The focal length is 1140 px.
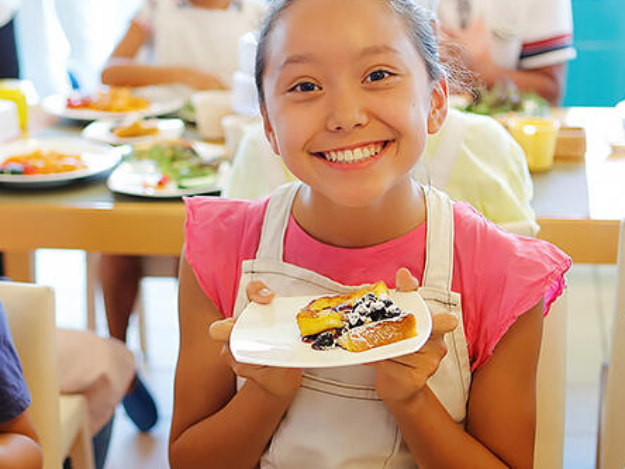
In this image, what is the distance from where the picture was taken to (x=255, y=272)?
4.76 ft

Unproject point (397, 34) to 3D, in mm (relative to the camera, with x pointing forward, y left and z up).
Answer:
(1351, -102, 239)

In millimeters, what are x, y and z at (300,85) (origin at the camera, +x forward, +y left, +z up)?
(1341, 14, 177)

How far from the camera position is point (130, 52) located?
373 centimetres

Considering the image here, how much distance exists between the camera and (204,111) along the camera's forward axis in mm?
2718

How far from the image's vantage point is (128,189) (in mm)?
2269

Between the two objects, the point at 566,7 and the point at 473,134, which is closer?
the point at 473,134

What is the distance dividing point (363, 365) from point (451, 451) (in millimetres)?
154

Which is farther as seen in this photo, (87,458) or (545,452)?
(87,458)

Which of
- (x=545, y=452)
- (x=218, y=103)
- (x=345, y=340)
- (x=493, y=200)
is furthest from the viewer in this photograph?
(x=218, y=103)

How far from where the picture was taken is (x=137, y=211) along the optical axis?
219 cm

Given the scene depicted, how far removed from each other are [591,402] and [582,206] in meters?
1.35

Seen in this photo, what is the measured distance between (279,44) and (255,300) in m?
0.32

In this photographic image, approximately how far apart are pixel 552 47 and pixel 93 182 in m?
1.55

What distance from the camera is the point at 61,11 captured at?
5323mm

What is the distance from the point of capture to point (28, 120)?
117 inches

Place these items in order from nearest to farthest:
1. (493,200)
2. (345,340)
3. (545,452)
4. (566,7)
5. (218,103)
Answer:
(345,340) → (545,452) → (493,200) → (218,103) → (566,7)

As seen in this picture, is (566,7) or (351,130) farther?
(566,7)

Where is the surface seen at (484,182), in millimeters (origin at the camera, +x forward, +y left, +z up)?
(1841, -279, 85)

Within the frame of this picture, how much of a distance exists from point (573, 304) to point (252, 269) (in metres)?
2.90

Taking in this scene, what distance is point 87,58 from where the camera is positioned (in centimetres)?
549

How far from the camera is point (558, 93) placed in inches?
130

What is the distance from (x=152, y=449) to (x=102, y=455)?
2.44ft
